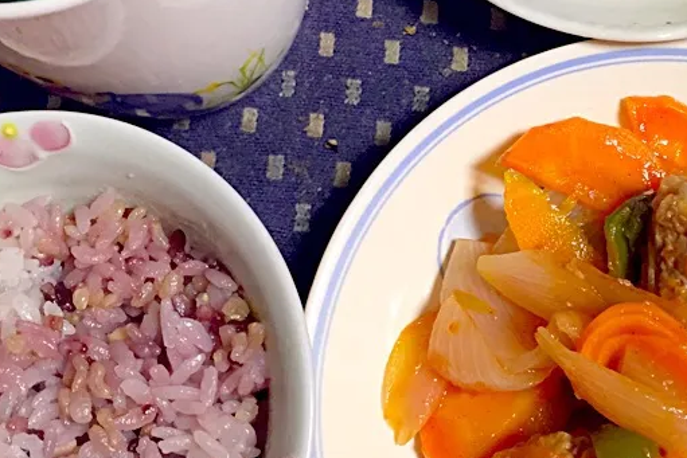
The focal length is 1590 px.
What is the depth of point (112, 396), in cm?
32.2
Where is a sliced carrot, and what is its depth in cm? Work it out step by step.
Pixel: (585, 161)
Edge pixels: (508, 148), (662, 175)
Span in the image = sqrt((662 - 508)**2 + (175 - 148)**2) = 156 px
Actual span ~ 3.5 cm
Distance from the camera = focal length * actual span / span in the image = 1590 * 3.5 / 156 = 35.7 cm
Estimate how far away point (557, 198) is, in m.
0.36
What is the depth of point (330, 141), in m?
0.38
